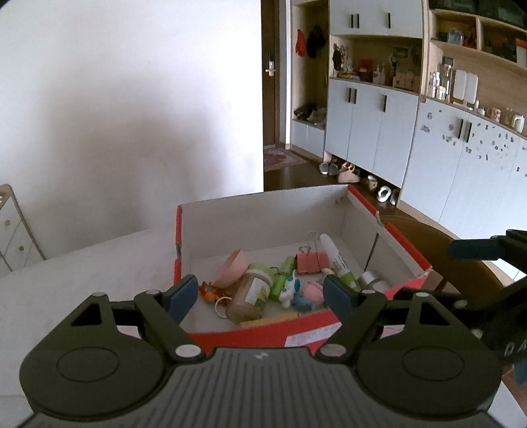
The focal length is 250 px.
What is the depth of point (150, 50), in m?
0.721
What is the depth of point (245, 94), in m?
1.026
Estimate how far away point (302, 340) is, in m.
0.218
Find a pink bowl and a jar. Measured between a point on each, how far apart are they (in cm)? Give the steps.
Pink bowl: pixel (232, 267), depth ≈ 30.5 cm
Jar: pixel (252, 292), depth ≈ 28.1 cm
Offset across the image ≈ 3.7 cm
Depth offset = 30.5 - 28.1 = 2.4 cm
Distance = √(offset across the image² + depth offset²) = √(3.7² + 2.4²) = 4.4 cm
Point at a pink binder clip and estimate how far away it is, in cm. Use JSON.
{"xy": [311, 261], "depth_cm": 35.6}
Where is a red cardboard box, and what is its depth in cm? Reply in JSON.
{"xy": [395, 230], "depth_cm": 27.7}
